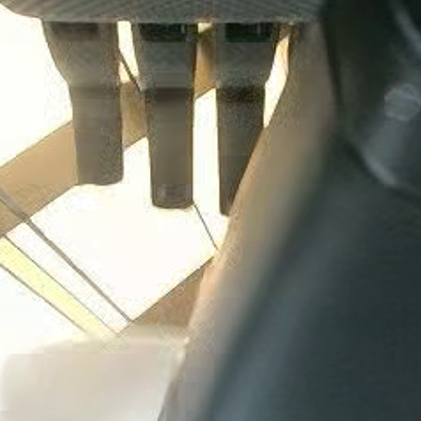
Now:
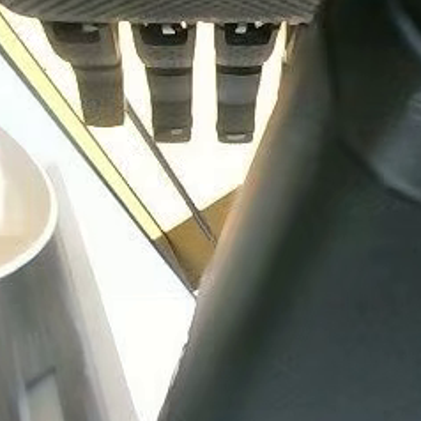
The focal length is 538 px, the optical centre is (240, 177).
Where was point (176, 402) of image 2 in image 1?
on the gripper
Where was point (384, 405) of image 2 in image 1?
on the gripper
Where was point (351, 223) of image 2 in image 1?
on the gripper
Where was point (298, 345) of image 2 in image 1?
on the gripper
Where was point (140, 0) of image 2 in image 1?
on the gripper
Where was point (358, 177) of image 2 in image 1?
on the gripper
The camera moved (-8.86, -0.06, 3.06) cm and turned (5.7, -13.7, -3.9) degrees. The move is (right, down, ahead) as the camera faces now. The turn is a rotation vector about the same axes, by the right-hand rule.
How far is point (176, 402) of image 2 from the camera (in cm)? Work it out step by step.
Match in image 1: it moves with the camera, so can't triangulate
Depth ≈ 7.3 cm
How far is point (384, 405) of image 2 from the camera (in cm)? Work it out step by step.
Match in image 1: it moves with the camera, so can't triangulate
Depth ≈ 6.1 cm
